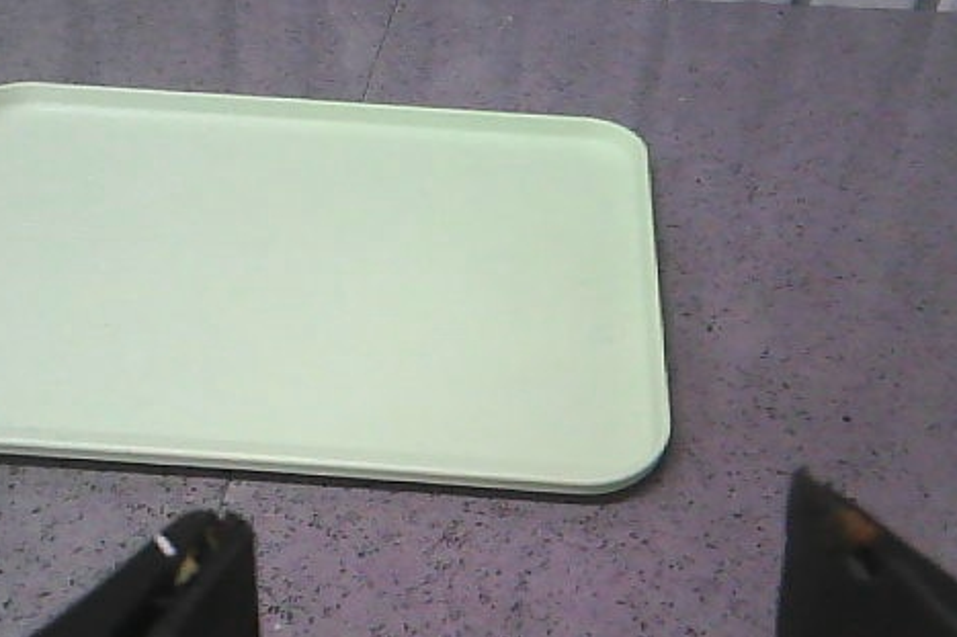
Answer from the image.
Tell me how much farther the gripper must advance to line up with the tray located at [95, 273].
Around 33.2 cm.
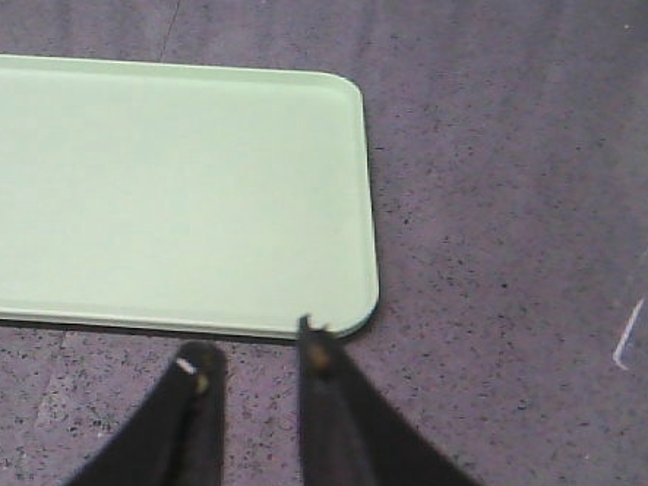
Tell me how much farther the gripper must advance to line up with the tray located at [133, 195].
Around 32.8 cm.
